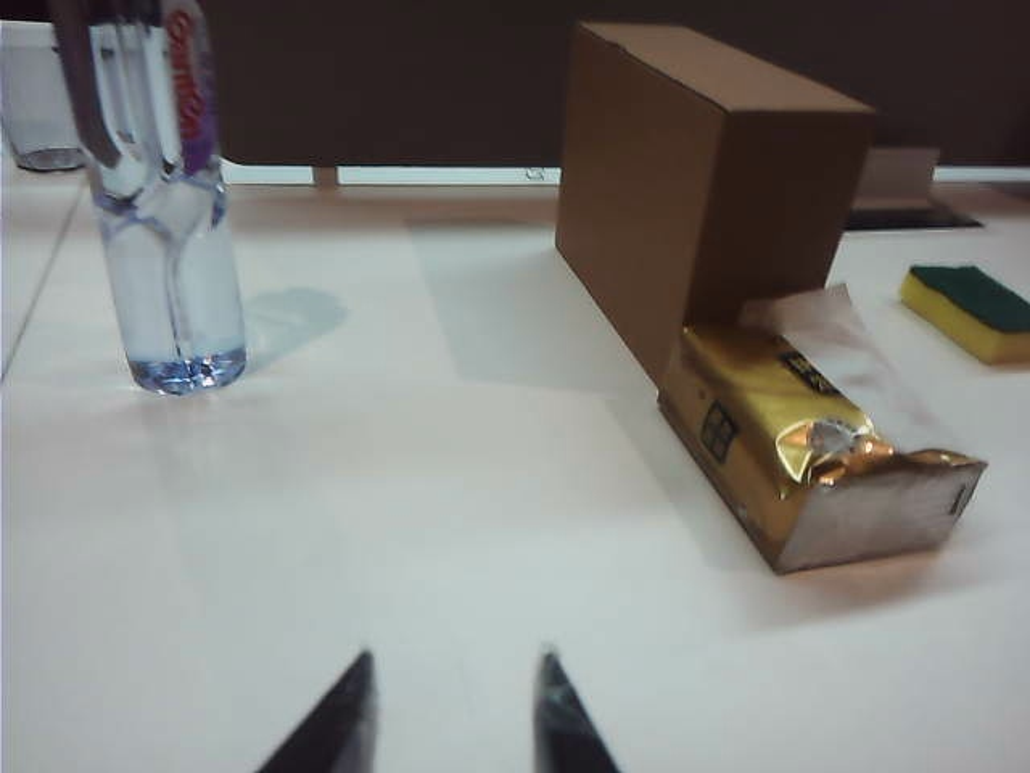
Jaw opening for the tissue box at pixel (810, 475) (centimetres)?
8.1
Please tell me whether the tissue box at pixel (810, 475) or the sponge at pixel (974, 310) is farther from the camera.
sponge
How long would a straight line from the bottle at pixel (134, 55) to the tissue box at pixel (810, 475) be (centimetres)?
34.2
